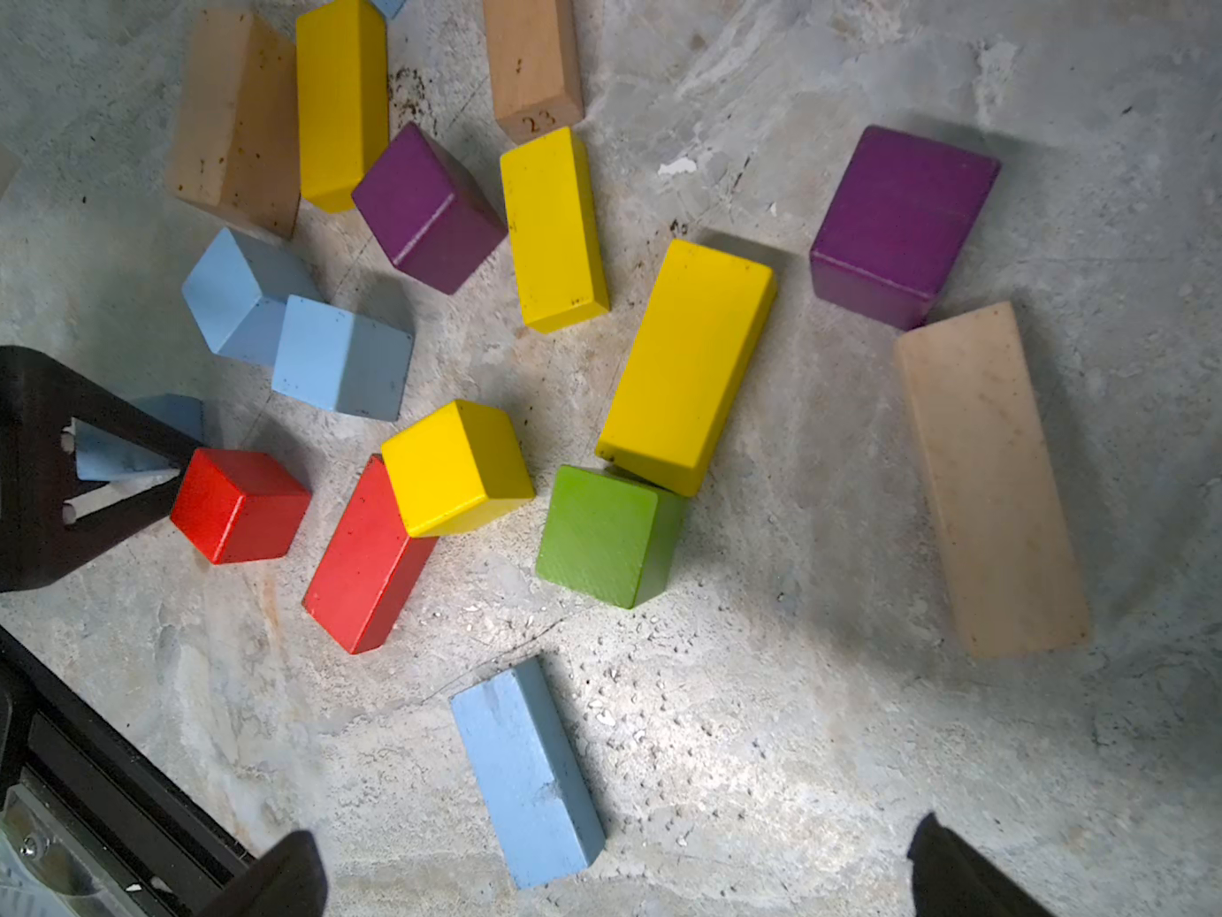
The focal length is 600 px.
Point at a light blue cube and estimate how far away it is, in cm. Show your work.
Location: (550, 834)
Edge pixels: (482, 792), (575, 757)
Apparent size = sqrt((575 - 482)^2 + (792 - 757)^2) = 99 px
True size: about 3.2 cm
Depth = focal length * true size / apparent size = 600 * 3.2 / 99 = 19.4 cm
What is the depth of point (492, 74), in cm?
18.2
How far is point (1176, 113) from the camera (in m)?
0.136
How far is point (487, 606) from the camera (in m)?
0.206
